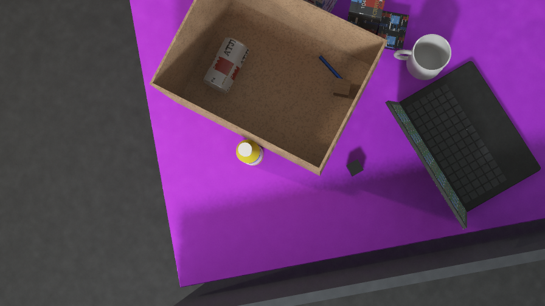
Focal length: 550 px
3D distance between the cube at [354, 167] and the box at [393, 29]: 0.3 metres
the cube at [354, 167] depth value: 1.3 metres
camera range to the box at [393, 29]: 1.3 metres
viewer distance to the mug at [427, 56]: 1.3 metres
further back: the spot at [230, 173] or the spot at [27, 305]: the spot at [27, 305]
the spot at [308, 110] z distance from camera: 1.3 metres
